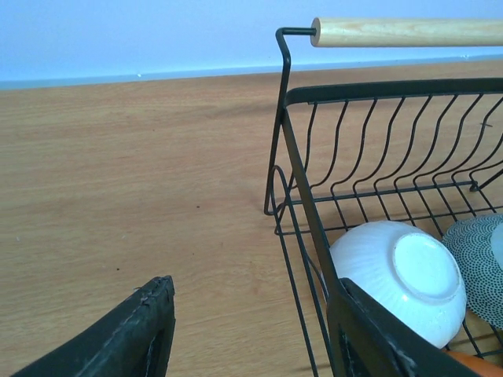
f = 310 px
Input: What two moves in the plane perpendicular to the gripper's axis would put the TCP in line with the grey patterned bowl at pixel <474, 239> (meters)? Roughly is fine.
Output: Move 0.21m right and 0.10m down.
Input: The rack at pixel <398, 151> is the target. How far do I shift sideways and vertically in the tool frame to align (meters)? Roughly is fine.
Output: The gripper should go 0.20m right and 0.07m down.
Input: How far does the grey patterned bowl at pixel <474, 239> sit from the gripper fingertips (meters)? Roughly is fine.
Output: Something like 0.29m.
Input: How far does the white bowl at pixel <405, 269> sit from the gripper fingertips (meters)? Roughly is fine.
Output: Something like 0.19m.
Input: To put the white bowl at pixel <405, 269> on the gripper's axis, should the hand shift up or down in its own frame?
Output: It's down in the gripper's frame.
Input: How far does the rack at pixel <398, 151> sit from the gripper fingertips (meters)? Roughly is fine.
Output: Something like 0.39m.
